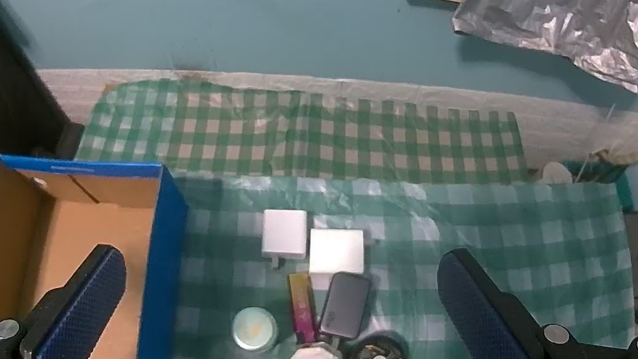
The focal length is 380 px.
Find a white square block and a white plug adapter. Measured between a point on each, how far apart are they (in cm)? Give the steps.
White square block: at (335, 250), depth ≈ 39.3 cm
White plug adapter: at (284, 234), depth ≈ 40.7 cm
Difference across the image ≈ 5.6 cm
Depth difference = 40.7 − 39.3 = 1.4 cm
Total distance = √(difference across the image² + depth difference²) = √(5.6² + 1.4²) = 5.8 cm
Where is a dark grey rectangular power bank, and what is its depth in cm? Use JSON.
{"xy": [344, 304], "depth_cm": 35.1}
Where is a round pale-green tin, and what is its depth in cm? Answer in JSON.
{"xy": [256, 329], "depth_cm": 31.7}
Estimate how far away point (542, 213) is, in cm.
42.1
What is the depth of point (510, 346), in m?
0.064
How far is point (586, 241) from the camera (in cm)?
39.0
